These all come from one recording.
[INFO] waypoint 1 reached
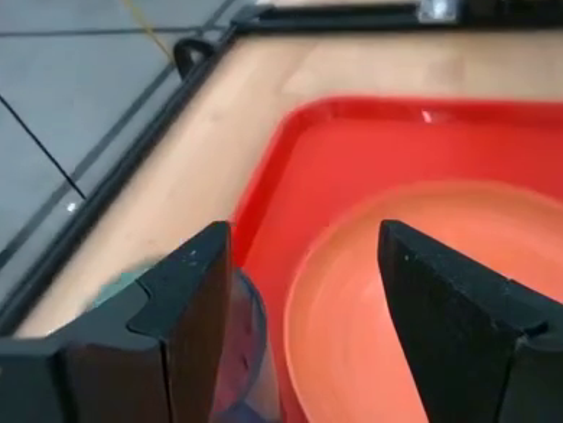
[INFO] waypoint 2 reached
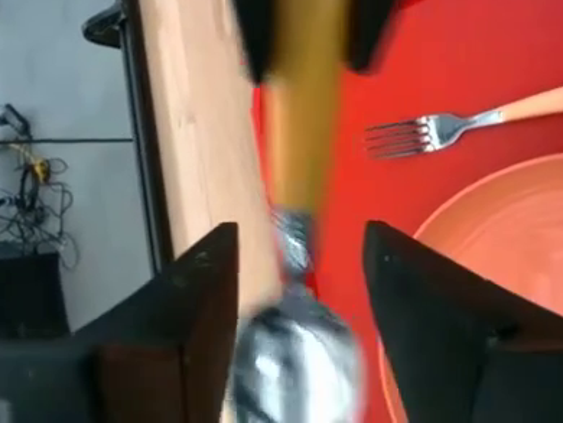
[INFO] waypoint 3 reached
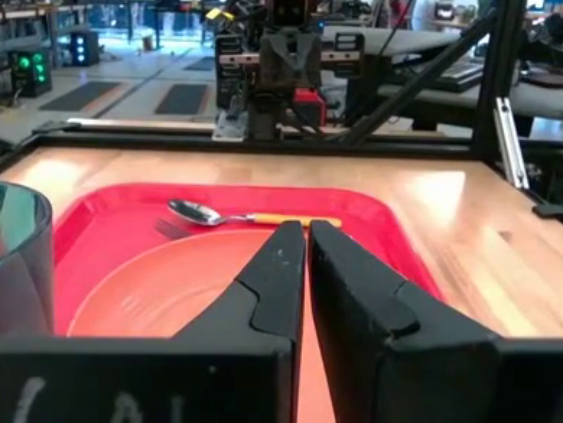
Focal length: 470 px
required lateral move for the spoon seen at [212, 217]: Left.
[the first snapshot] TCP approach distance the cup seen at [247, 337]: 62 millimeters.
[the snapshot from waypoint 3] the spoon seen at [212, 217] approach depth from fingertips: 383 millimeters.
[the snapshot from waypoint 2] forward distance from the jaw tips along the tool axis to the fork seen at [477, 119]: 186 millimeters.
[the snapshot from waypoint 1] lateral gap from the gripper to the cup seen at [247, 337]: Left: 17 millimeters.
